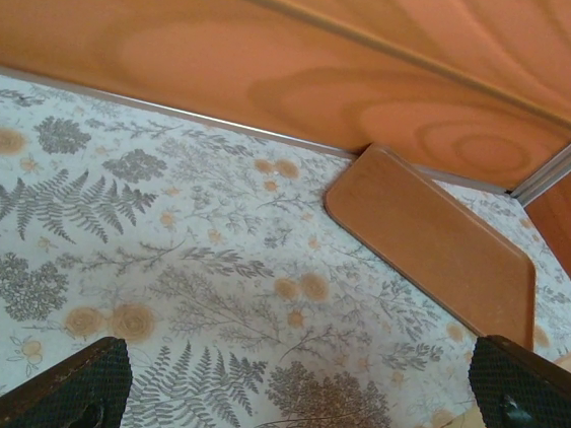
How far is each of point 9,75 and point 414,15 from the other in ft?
1.797

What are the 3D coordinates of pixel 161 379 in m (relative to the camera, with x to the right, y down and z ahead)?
(-0.110, 0.147, 0.349)

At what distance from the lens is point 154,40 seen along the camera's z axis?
0.534 metres

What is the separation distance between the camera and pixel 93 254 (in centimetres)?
39.6

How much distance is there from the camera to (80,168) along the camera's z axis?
45.3 cm

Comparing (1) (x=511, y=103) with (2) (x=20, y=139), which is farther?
(1) (x=511, y=103)

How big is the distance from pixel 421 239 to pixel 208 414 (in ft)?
1.405

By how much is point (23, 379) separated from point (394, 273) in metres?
0.442

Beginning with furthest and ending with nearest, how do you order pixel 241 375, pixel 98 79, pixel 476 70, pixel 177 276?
pixel 476 70 → pixel 98 79 → pixel 177 276 → pixel 241 375

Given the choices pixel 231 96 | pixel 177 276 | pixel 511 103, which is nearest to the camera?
pixel 177 276

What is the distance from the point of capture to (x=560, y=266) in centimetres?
78.4

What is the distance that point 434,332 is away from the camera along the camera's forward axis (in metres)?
0.523

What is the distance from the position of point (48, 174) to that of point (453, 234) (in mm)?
609

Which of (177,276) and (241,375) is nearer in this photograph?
(241,375)

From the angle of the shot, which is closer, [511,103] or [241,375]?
[241,375]

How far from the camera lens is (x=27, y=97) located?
485mm

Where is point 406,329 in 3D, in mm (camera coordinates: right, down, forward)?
(156, 149, 506)

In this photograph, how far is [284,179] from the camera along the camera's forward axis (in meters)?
0.594

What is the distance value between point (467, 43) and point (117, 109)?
21.13 inches

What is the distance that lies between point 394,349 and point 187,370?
251mm

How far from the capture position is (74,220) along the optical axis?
0.410 metres

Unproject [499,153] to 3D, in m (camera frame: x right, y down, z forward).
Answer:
(0.460, -0.130, 0.838)

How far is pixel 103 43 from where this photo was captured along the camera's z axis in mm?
525
